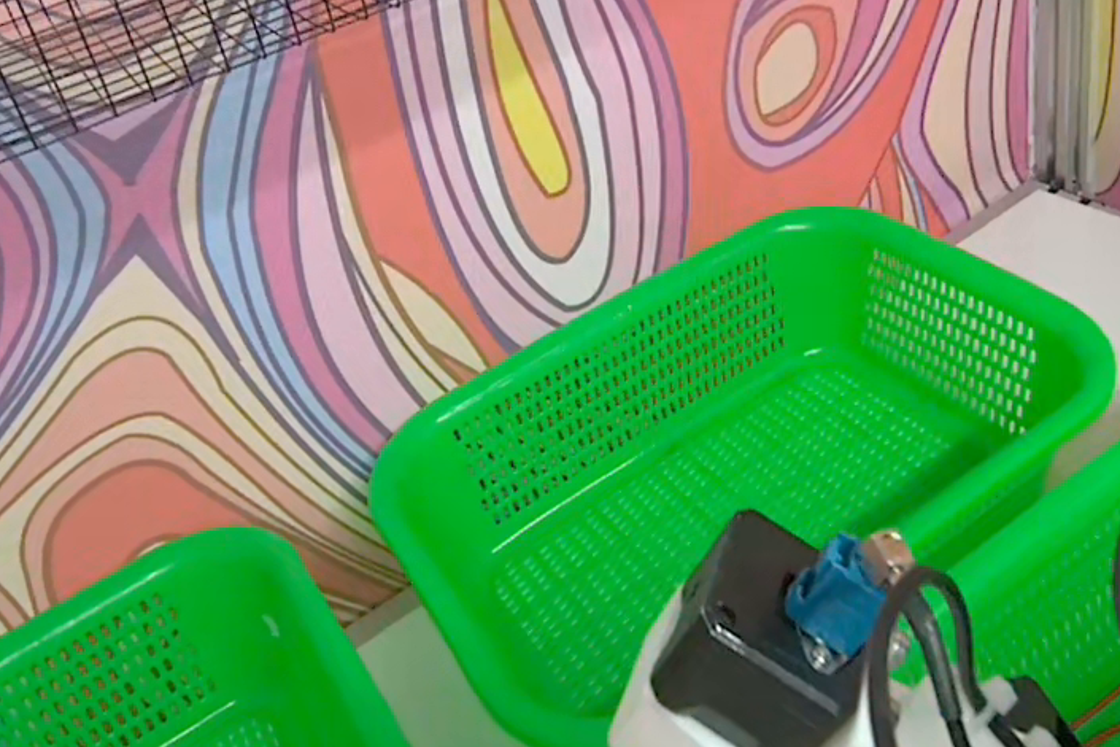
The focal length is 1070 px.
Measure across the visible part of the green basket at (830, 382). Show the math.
Real span: about 37.5 cm
Edges: (454, 651), (991, 265)
Apparent span = sqrt((991 - 454)^2 + (651 - 265)^2) = 661 px
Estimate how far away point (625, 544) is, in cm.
65.0
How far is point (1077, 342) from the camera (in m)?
0.58
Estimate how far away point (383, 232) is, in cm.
62.3
